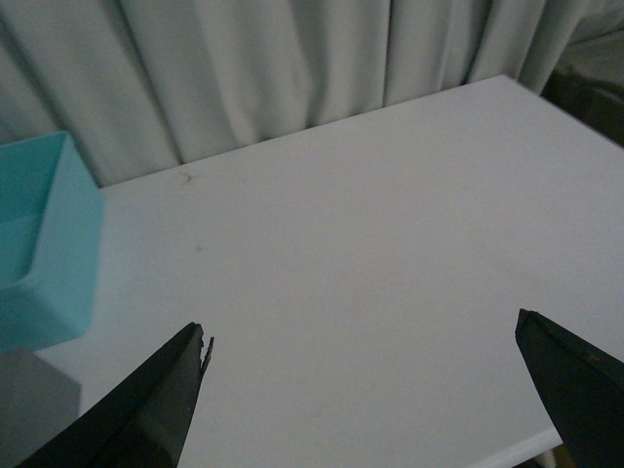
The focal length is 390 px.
the blue box located at 51,197 lateral offset from jaws	left 26.0 centimeters
fingertip advance needed to reach the blue box located at 51,197	26.4 centimeters
